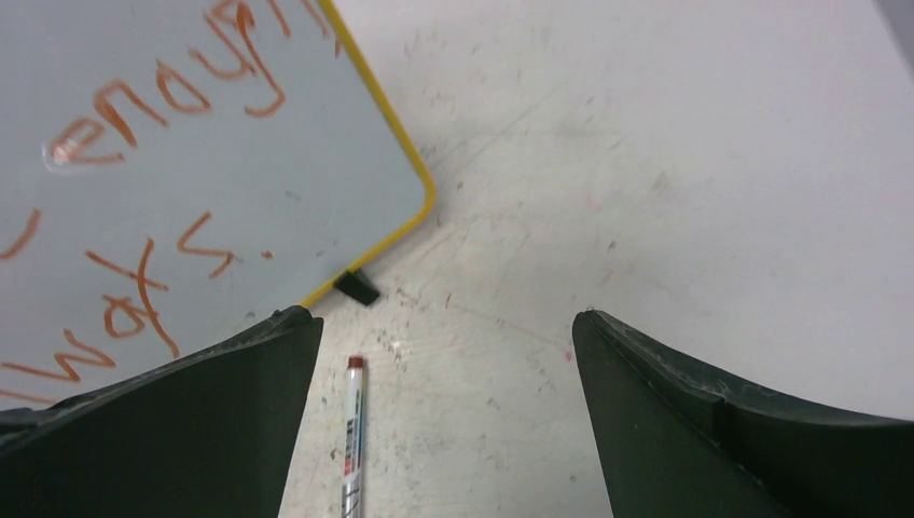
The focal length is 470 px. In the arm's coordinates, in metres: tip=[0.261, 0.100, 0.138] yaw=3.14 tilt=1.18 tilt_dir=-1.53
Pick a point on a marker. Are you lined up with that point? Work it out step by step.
Marker: at (357, 362)
Where the gripper would land if lowered straight down: (473, 357)
Error right in the image: about -0.070 m
Error up in the image: about -0.002 m
Image right, in the arm's axes = (cos(yaw), sin(yaw)) = (cos(3.14), sin(3.14)) = (-1.000, 0.002)
Image up, in the arm's axes = (-sin(yaw), cos(yaw)) = (-0.002, -1.000)
Move = error right * image right + error up * image up = -0.070 * (-1.000, 0.002) + (-0.002) * (-0.002, -1.000) = (0.070, 0.002) m
New position = tip + move = (0.261, 0.100) + (0.070, 0.002) = (0.331, 0.102) m
Length of the move = sqrt(0.070^2 + 0.002^2) = 0.070 m
Lined up (within 0.02 m)? 0.070 >= 0.02, so no
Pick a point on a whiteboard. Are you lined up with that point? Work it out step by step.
Whiteboard: at (210, 180)
Where the gripper would land if lowered straight down: (473, 357)
Error right in the image: about -0.113 m
Error up in the image: about 0.072 m
Image right, in the arm's axes = (cos(yaw), sin(yaw)) = (cos(3.14), sin(3.14)) = (-1.000, 0.002)
Image up, in the arm's axes = (-sin(yaw), cos(yaw)) = (-0.002, -1.000)
Move = error right * image right + error up * image up = -0.113 * (-1.000, 0.002) + 0.072 * (-0.002, -1.000) = (0.113, -0.072) m
New position = tip + move = (0.261, 0.100) + (0.113, -0.072) = (0.374, 0.028) m
Length of the move = sqrt(0.113^2 + (-0.072)^2) = 0.134 m
Lined up (within 0.02 m)? 0.134 >= 0.02, so no
